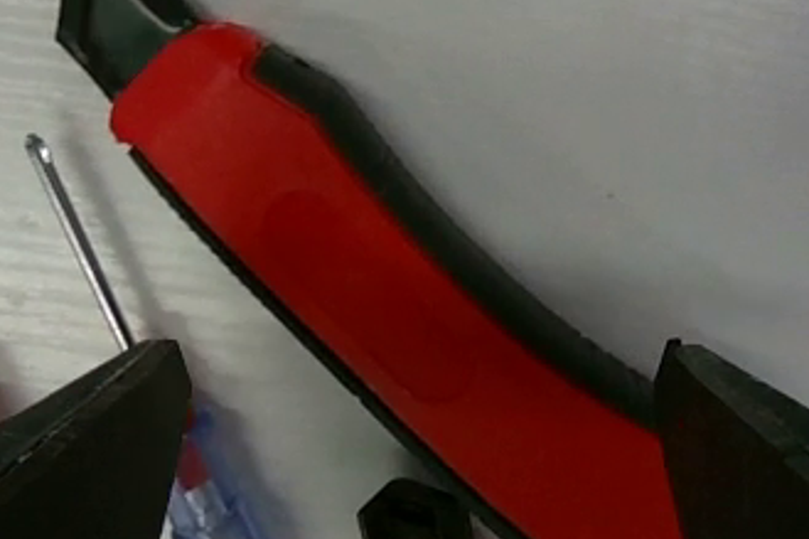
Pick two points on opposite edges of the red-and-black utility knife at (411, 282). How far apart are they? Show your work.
Actual size ~ 3.1 cm
Edges: (331, 367), (460, 232)
Size in pixels = sqrt((460 - 331)**2 + (367 - 232)**2) = 187 px
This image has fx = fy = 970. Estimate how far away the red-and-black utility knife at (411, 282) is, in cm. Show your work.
Distance from the camera = focal length * actual size / size in pixels = 970 * 3.1 / 187 = 16.1 cm
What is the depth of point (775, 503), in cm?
9.6
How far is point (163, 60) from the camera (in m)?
0.148
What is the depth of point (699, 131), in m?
0.161
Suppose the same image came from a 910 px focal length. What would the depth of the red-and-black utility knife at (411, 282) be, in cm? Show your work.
Distance from the camera = focal length * actual size / size in pixels = 910 * 3.1 / 187 = 15.1 cm
